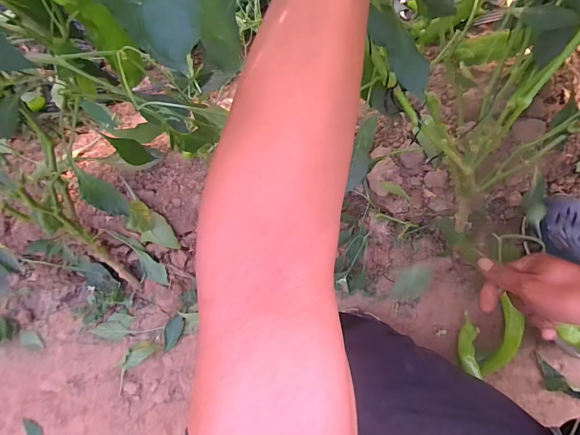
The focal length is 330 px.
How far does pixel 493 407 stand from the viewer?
0.313 metres

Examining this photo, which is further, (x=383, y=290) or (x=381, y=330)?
(x=383, y=290)

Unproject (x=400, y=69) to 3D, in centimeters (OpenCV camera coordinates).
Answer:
(11.7, -15.5, 34.4)

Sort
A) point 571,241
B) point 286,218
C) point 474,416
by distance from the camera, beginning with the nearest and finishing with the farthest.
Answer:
1. point 286,218
2. point 474,416
3. point 571,241

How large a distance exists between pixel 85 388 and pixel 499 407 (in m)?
0.812

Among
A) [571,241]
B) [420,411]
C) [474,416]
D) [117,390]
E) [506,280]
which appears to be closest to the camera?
[420,411]

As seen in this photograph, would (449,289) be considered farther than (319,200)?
Yes

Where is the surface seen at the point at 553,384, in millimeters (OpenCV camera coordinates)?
(491, 310, 591)

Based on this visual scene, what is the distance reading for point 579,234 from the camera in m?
0.565

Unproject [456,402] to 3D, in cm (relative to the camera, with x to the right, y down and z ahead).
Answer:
(14.5, 16.1, 28.1)

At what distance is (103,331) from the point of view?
74.9 centimetres

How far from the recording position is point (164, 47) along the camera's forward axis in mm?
198

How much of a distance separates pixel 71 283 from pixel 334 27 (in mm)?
811

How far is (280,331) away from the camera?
0.167 metres

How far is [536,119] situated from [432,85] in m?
0.183

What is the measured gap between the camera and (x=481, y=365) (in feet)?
2.041

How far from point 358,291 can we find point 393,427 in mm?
449

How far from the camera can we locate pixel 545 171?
22.75 inches

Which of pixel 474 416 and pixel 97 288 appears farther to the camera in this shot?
pixel 97 288

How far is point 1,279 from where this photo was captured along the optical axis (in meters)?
0.444

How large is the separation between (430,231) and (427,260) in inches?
2.26

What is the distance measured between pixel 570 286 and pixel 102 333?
83.2 cm

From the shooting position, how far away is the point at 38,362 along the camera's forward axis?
756 mm
